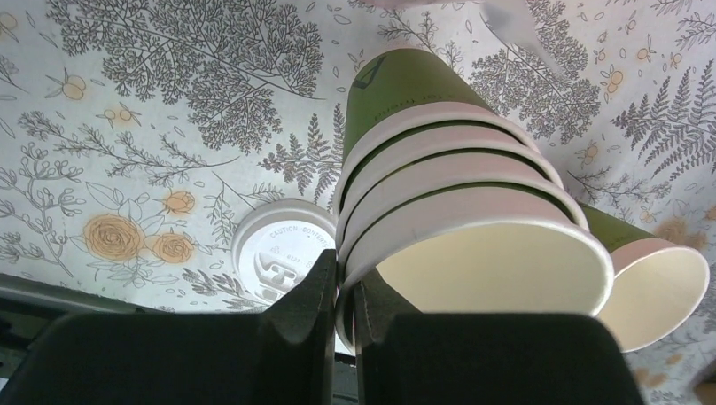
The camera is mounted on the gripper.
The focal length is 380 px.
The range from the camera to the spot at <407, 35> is 0.254 meters.
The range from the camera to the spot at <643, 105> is 0.315 meters.
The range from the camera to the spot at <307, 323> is 0.074 meters.
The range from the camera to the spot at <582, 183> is 0.337 meters.
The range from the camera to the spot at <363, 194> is 0.124 meters.
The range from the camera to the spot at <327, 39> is 0.245 meters.
